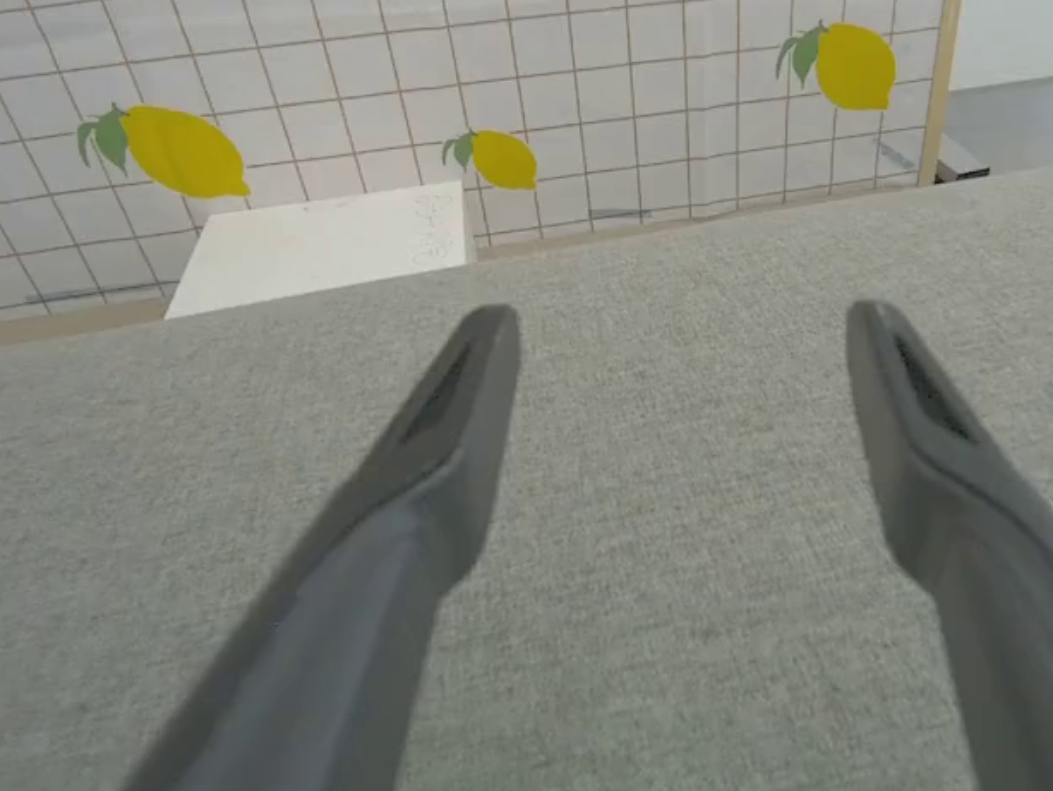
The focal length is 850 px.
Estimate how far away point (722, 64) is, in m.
0.770
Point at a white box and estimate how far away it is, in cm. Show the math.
Location: (319, 251)
Edges: (186, 268), (466, 217)
Size in pixels = √((466 − 186)² + (268 − 217)²) = 285 px
Real size ≈ 22.9 cm
Distance from the camera = focal length × real size ÷ size in pixels = 850 × 22.9 ÷ 285 = 68.3 cm
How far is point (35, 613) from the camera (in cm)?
16.8
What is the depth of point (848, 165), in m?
0.861
